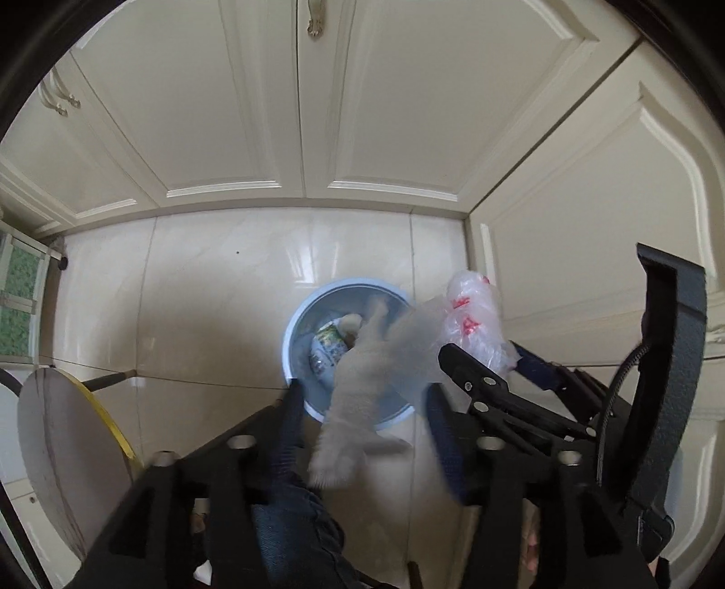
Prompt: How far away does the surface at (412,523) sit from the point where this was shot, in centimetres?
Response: About 63.2 centimetres.

